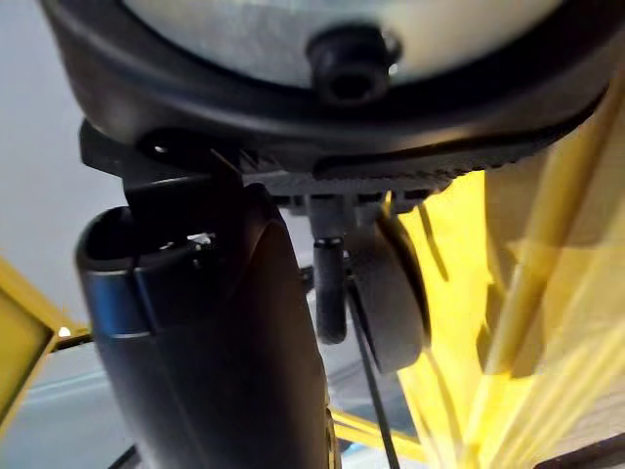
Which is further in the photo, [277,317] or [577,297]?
[577,297]

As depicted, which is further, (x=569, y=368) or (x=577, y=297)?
(x=569, y=368)

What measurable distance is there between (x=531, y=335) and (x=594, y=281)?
34 mm

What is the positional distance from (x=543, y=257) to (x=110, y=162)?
4.91 inches

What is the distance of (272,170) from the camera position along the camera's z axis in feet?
0.25

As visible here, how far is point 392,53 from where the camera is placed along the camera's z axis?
54 millimetres

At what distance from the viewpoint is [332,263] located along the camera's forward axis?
5.27 inches

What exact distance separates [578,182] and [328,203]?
0.252ft

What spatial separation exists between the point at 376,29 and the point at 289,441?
90 mm

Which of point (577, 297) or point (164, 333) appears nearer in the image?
point (164, 333)

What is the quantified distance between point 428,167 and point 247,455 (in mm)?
78

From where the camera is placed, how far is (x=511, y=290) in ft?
0.35

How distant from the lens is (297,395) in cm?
7.4

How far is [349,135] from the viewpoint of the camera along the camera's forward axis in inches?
2.47

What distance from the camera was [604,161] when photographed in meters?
0.07

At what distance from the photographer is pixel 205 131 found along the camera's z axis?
0.06 metres

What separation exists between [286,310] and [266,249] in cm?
1.7

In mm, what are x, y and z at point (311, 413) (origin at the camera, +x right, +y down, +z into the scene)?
(-2, 47, 80)

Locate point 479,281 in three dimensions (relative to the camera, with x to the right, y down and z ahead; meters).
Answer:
(0.069, 0.018, 0.126)

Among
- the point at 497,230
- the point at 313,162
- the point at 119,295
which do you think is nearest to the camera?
the point at 119,295

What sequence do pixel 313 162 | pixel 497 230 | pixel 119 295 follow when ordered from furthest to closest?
pixel 497 230 → pixel 313 162 → pixel 119 295

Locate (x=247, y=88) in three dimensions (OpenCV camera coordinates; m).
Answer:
(-0.014, -0.030, 0.059)

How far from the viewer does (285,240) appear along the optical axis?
78 millimetres
